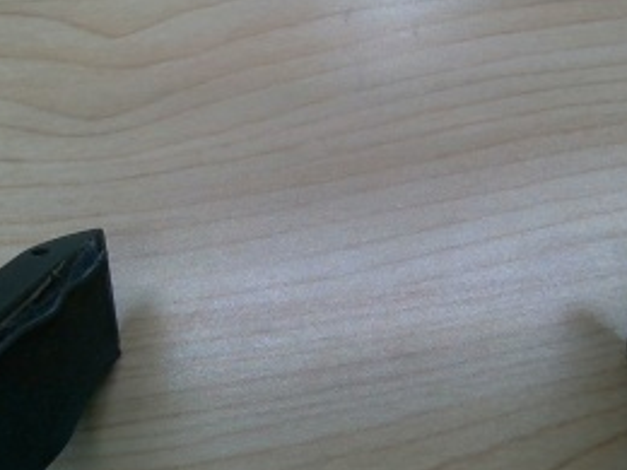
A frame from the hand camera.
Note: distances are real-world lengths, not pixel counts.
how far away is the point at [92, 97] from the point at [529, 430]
roughly 4.5in
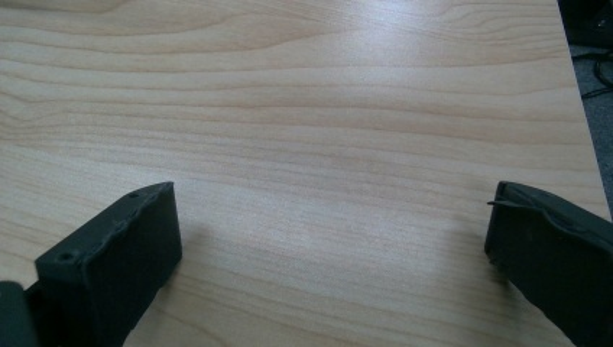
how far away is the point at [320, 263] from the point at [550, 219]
roughly 2.3in
